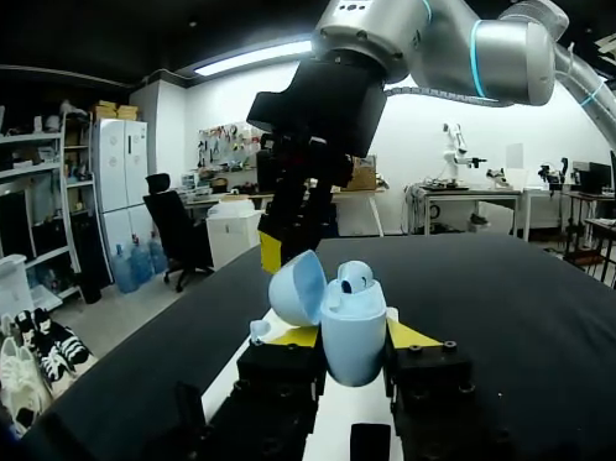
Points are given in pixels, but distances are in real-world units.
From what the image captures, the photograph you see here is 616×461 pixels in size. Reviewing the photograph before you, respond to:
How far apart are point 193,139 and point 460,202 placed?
12.456 ft

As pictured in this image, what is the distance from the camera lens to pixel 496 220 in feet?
7.586

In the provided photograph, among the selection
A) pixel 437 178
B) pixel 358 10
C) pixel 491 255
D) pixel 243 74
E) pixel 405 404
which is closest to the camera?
pixel 405 404

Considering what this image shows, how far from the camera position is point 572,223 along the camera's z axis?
159.3 centimetres

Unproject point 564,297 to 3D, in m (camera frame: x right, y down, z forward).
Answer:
(0.349, 0.101, 0.222)

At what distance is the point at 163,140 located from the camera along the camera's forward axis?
3132 mm

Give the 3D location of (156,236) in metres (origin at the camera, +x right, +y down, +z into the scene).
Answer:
(-2.026, 0.095, 3.045)

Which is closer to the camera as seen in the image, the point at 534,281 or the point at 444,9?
the point at 444,9

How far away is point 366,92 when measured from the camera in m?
0.173

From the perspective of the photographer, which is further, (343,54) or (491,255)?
(491,255)

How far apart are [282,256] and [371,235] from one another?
115.02 inches

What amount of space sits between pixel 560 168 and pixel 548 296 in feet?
11.636

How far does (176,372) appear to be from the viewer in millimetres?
216

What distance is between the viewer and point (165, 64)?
279.1cm

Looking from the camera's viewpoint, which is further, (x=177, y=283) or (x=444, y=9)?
(x=177, y=283)

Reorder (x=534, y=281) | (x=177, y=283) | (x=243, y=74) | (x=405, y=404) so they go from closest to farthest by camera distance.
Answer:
1. (x=405, y=404)
2. (x=534, y=281)
3. (x=177, y=283)
4. (x=243, y=74)

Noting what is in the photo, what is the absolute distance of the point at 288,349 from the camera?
8.7cm

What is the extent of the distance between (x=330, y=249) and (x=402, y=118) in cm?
270.0

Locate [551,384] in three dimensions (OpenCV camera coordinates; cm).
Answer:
(19.3, 13.8, 11.6)

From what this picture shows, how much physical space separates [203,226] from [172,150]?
1775mm

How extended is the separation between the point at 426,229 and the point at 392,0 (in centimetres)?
224.3

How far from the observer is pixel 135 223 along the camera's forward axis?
9.191 feet

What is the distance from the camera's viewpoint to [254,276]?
47.1 centimetres
